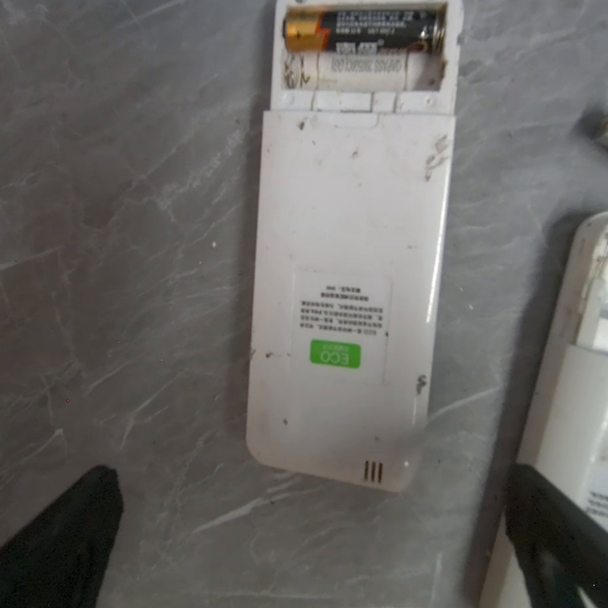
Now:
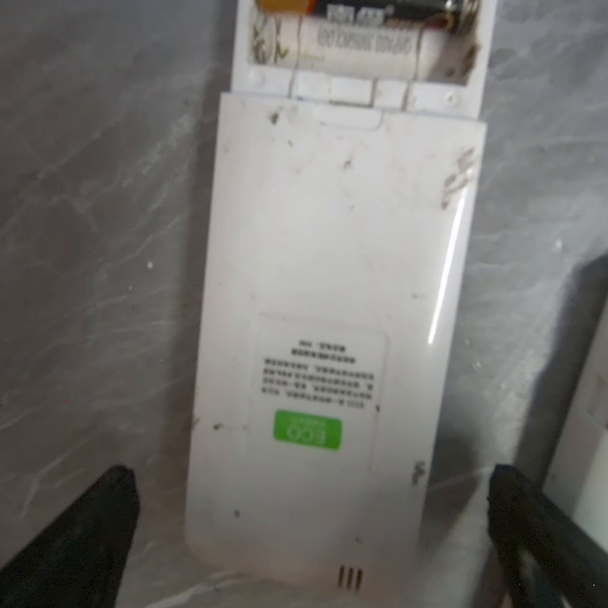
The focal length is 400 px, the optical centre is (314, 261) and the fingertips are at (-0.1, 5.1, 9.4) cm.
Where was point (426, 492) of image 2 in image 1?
[429, 402]
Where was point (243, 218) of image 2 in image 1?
[282, 198]
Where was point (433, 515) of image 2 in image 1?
[442, 433]
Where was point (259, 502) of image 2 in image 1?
[301, 412]
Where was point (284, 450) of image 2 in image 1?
[319, 371]
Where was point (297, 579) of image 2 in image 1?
[333, 475]
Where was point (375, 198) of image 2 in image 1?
[376, 176]
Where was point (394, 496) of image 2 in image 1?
[403, 403]
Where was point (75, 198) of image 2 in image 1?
[159, 198]
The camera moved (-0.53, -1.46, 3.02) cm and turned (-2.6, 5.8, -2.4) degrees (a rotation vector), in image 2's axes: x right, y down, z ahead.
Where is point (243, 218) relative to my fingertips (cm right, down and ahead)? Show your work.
Same point in image 1: (282, 198)
Lens distortion: small, but non-square pixels can throw off triangulation
Depth ≈ 8.7 cm
Right of the camera = (x - centre x) × depth / focal length = (243 - 314) × 8.7 / 400 = -1.5 cm
Down from the camera = (y - centre y) × depth / focal length = (218 - 261) × 8.7 / 400 = -0.9 cm
Offset = (right, down, depth) - fingertips = (-1.5, -0.9, 8.7) - (-0.1, 5.1, 9.4) = (-1.4, -6.0, -0.7) cm
If I closed now, would that point be between the fingertips? no
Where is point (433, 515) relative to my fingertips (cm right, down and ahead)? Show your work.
Same point in image 1: (442, 433)
Lens distortion: small
Without the rotation = (442, 433) rotated by (2.6, -5.8, 2.4) degrees = (390, 412)
Shift in y = 412 - 515 = -103 px
Pixels from centre = 412 - 261 = 151 px
Depth = (focal length × move down - pixels from centre × move ahead) / shift = (400 × (-1.46) - 151 × 3.02) / (-103) = (-584 - 456.02) / (-103) = -1040.02 / (-103) = 10.1 cm
Right of the camera ≈ 3.0 cm
Down from the camera ≈ 6.0 cm
Offset = (right, down, depth) - fingertips = (3.0, 6.0, 10.1) - (-0.1, 5.1, 9.4) = (3.1, 0.9, 0.7) cm
If I closed now, would that point be between the fingertips? maybe
